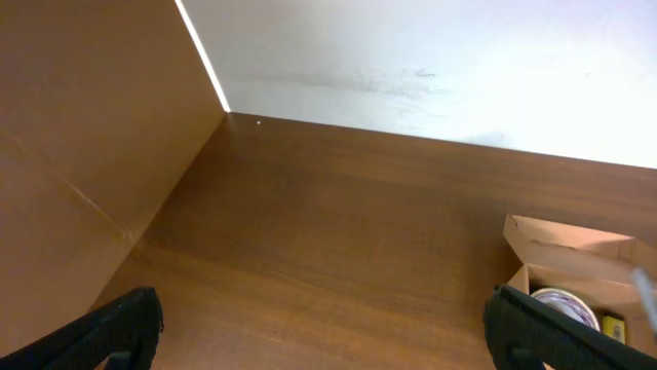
Pixel [225, 201] has a depth from the camera of 74 centimetres.
The extra depth of pixel [229, 172] over pixel [152, 108] is 11 centimetres.
The Euclidean distance from pixel [152, 108] to pixel [479, 236] measures 70 centimetres.
The estimated depth of pixel [479, 236] from the camera is 63 centimetres.
Measured point to point, pixel [390, 201] and pixel [229, 172] are 39 centimetres apart.
Pixel [232, 27] has a depth from the camera of 72 centimetres.
